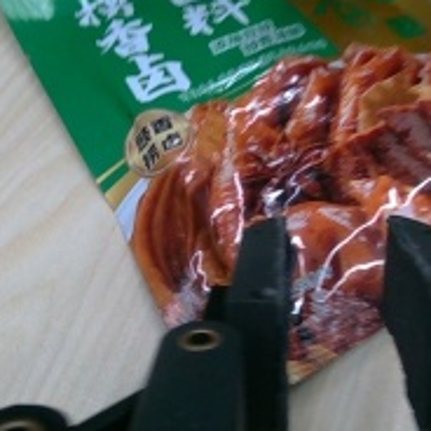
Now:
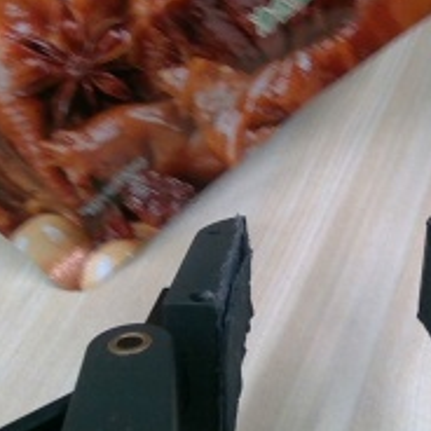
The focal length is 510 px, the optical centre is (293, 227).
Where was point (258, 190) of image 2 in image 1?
hidden
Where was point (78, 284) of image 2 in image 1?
out of view
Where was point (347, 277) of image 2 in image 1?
out of view
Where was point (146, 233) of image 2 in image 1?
hidden
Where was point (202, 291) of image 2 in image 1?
on the gripper
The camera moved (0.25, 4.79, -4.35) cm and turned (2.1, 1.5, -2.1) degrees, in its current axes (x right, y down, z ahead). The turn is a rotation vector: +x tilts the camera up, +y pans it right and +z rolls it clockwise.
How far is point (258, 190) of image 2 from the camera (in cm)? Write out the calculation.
In image 1: hidden, so can't triangulate
Estimated depth ≈ 19.1 cm
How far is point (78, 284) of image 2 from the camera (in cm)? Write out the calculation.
In image 1: out of view, so can't triangulate
Estimated depth ≈ 16.5 cm
